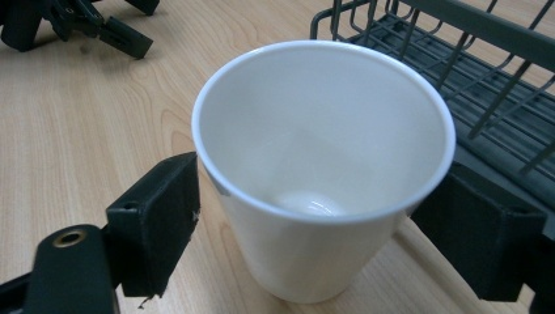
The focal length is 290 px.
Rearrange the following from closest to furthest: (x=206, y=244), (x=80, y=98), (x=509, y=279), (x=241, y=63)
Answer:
(x=509, y=279) → (x=241, y=63) → (x=206, y=244) → (x=80, y=98)

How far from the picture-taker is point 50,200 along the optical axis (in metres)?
0.18

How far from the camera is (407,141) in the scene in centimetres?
9.1

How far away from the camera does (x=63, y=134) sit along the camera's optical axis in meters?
0.22

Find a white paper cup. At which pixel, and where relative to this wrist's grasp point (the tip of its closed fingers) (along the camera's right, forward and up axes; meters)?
(321, 170), offset (0.013, 0.030, 0.000)

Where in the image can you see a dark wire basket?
(458, 72)

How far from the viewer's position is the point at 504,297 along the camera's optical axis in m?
0.07

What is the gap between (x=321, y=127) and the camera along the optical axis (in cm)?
12.0

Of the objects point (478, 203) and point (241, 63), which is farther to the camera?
point (241, 63)

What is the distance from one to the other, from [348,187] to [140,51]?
239 millimetres

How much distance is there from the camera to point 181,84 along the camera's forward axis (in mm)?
256

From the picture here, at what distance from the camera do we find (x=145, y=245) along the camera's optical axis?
0.07 metres

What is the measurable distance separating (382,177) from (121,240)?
0.285 feet

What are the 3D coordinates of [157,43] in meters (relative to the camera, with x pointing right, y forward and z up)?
(-0.127, 0.301, 0.120)

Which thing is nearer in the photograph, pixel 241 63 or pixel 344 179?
pixel 241 63

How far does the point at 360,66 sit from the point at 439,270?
0.403ft

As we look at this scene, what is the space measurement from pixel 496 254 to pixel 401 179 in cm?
3.5

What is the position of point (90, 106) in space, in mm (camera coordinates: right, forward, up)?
(-157, 238, 42)

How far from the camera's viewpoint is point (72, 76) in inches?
10.44
